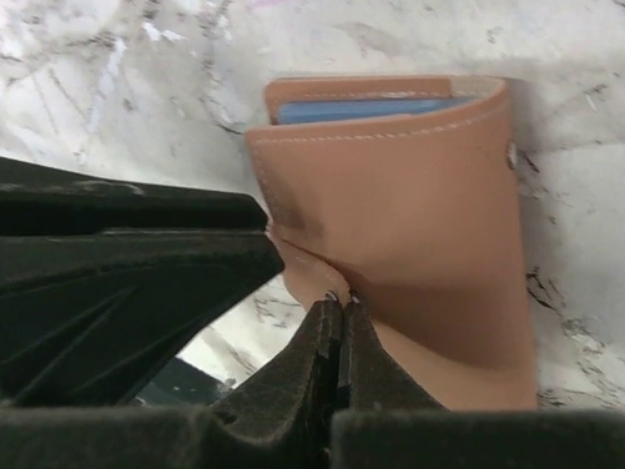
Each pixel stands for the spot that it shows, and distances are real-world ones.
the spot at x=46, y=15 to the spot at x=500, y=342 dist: 207 mm.
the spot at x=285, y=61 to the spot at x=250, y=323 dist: 123 mm.
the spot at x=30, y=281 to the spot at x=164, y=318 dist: 34 mm.
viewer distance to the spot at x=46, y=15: 220 mm.
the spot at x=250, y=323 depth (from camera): 240 mm.
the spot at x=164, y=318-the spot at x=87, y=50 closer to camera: The spot at x=164, y=318.
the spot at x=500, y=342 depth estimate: 137 mm.
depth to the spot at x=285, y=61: 156 mm.
